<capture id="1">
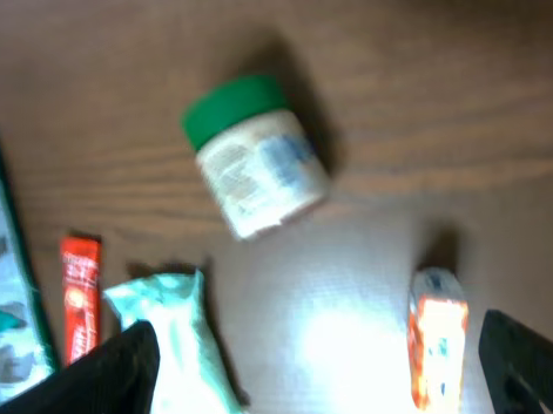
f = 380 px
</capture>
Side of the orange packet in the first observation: left.
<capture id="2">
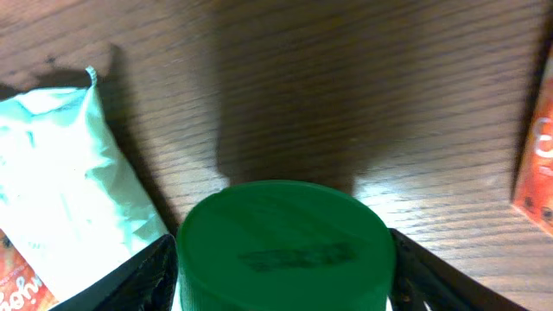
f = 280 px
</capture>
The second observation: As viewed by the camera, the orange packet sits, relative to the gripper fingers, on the left.
